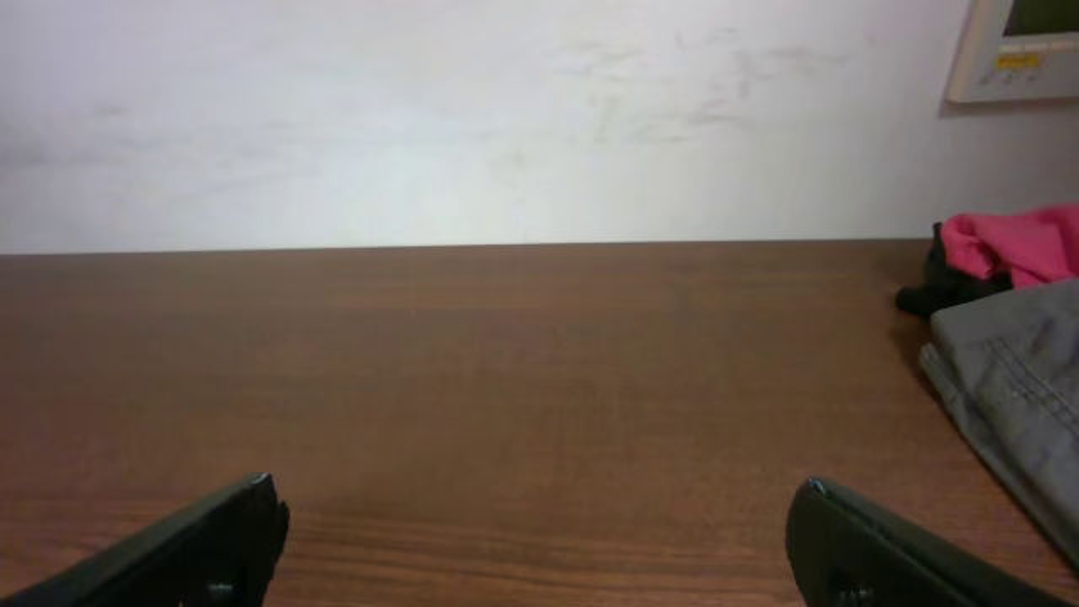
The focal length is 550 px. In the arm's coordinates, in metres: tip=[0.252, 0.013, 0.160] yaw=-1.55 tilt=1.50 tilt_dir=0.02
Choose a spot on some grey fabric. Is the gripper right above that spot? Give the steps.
Grey fabric: at (1002, 353)
Spot straight below the gripper: below the picture
Error right in the picture: about 0.288 m
Error up in the picture: about 0.219 m
Picture right, in the arm's axes = (cos(yaw), sin(yaw)) = (cos(-1.55), sin(-1.55)) = (0.021, -1.000)
Picture up, in the arm's axes = (-sin(yaw), cos(yaw)) = (1.000, 0.021)
Move = error right * picture right + error up * picture up = 0.288 * (0.021, -1.000) + 0.219 * (1.000, 0.021) = (0.225, -0.283) m
New position = tip + move = (0.252, 0.013) + (0.225, -0.283) = (0.477, -0.270) m
Length of the move = sqrt(0.225^2 + (-0.283)^2) = 0.362 m
Lined up (within 0.02 m)? 0.362 >= 0.02, so no
